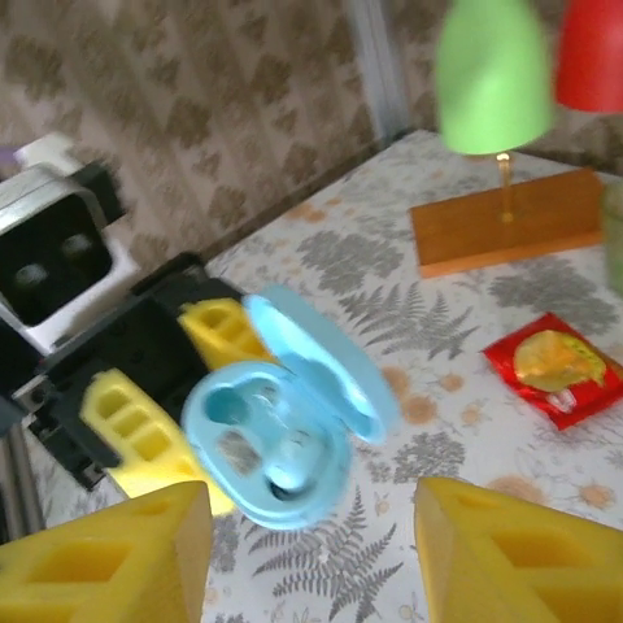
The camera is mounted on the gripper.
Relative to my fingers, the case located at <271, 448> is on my left.
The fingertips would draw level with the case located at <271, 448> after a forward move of 5.6 cm.
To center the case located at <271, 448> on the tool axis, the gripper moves 1.2 cm left and 3.4 cm down.
